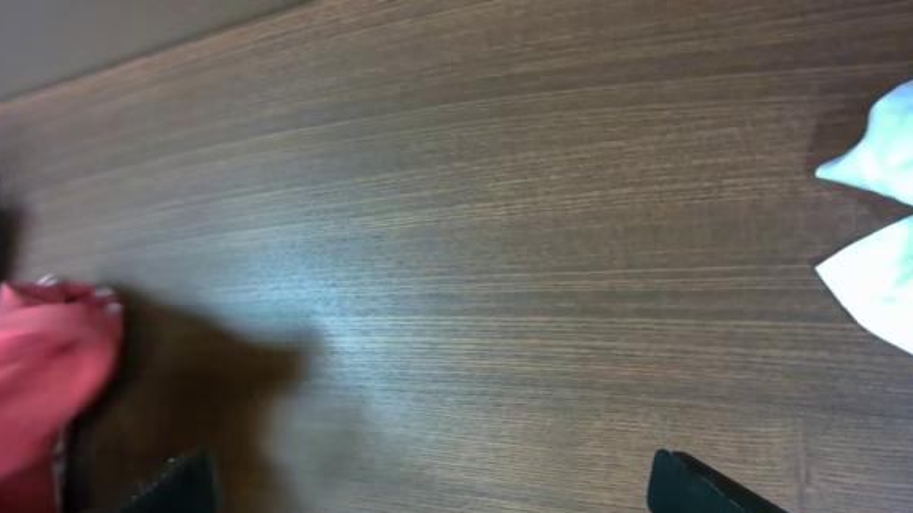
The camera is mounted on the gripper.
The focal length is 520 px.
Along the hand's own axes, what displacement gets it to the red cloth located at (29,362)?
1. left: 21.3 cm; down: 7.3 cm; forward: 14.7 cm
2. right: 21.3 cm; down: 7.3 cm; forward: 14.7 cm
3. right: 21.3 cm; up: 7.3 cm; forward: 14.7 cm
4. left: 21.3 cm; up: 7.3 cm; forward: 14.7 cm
1.
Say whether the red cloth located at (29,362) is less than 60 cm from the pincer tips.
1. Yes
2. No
1.
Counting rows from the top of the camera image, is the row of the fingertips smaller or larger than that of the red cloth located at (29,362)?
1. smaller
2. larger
2.
